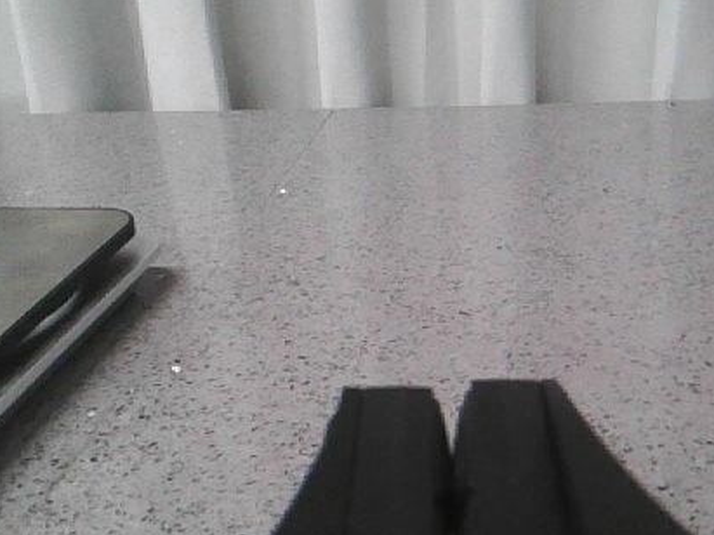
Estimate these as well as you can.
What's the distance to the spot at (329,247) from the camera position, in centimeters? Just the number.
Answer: 45.1
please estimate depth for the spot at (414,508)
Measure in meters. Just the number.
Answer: 0.086
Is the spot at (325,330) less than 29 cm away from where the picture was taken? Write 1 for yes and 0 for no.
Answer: 0
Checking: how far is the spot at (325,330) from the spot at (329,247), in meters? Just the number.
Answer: 0.088
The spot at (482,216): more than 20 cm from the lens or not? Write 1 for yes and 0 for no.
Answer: 1
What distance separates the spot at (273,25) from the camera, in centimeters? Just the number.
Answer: 74.3
